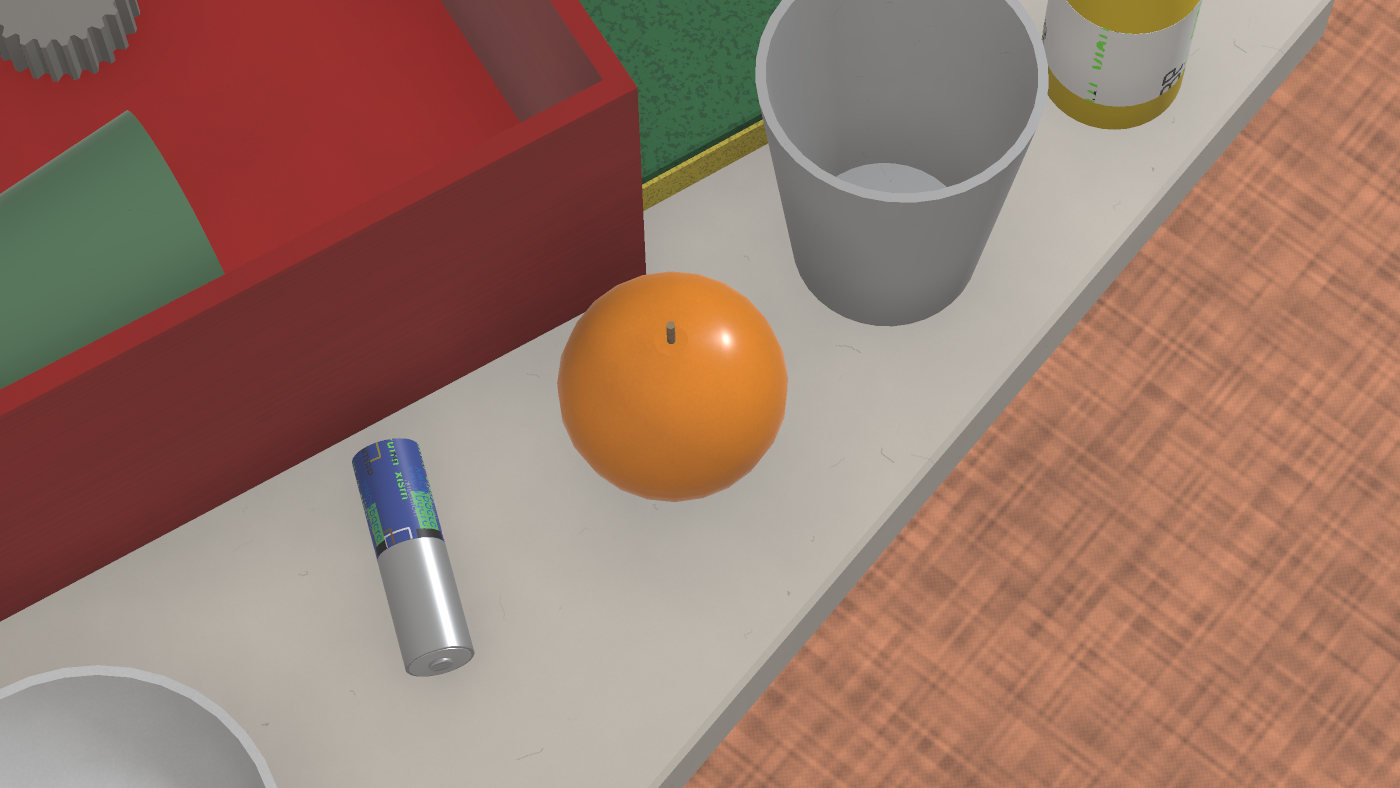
- How far is the battery @ column 412, row 557 from the cup @ column 896, row 134, in centimeters? Leave out the unit.
= 20.6
- Depth reading at the battery @ column 412, row 557, in centimeters? Leave out the unit.
= 97.8
- Answer this for the image: the cup @ column 896, row 134 closer to the camera than pixel column 1244, row 771? (Y/N)
= Y
- How far is pixel column 272, row 186 from where the picture was taken, in centimeters? Leave out the unit.
= 105.1
- Calculate the distance from pixel column 1088, row 227 to pixel column 272, row 186. In centimeters, please. Leave out the unit.
= 26.0
- Kindly provide the distance between pixel column 290, row 613 and pixel column 376, row 270. In centimeters, please. Leave out the unit.
= 12.0
- What's the z-distance of pixel column 290, row 440 from the camera, in centimeters? Leave out the unit.
= 99.7
